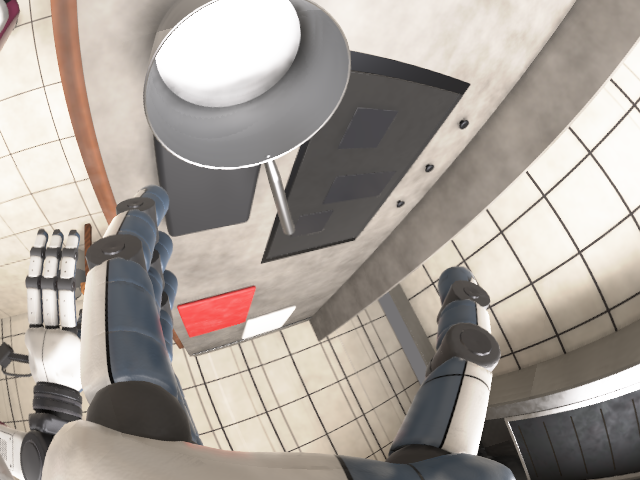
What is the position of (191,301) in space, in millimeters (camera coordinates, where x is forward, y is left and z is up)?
(1061, 507, -243)

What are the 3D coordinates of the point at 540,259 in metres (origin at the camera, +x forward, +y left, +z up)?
(1.600, -1.506, -0.133)

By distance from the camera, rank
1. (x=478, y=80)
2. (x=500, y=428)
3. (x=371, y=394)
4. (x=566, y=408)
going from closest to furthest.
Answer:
(x=478, y=80)
(x=566, y=408)
(x=500, y=428)
(x=371, y=394)

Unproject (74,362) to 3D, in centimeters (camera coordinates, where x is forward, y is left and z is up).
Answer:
(20.9, 25.5, -12.7)

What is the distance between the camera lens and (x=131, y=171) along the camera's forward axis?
446mm

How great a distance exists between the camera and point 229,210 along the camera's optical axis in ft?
2.014

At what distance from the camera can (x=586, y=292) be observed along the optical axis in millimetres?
1306

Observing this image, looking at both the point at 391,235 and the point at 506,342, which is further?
the point at 506,342

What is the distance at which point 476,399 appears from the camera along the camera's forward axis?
64mm

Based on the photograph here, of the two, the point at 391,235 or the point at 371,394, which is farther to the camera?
the point at 371,394

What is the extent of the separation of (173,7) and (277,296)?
1.361 metres

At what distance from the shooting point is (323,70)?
35.5cm

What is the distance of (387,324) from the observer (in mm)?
3234

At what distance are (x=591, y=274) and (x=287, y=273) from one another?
72.51 inches

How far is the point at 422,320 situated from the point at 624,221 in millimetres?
2085

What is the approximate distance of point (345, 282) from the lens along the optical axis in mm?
1802

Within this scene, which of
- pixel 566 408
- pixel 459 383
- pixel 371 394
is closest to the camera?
pixel 459 383

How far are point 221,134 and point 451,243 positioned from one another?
7.468 ft

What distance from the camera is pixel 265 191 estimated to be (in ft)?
2.255

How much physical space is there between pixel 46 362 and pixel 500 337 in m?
2.573

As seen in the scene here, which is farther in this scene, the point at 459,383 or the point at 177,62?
the point at 177,62

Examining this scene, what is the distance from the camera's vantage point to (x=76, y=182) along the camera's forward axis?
1.252m

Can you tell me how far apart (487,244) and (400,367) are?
1.765m
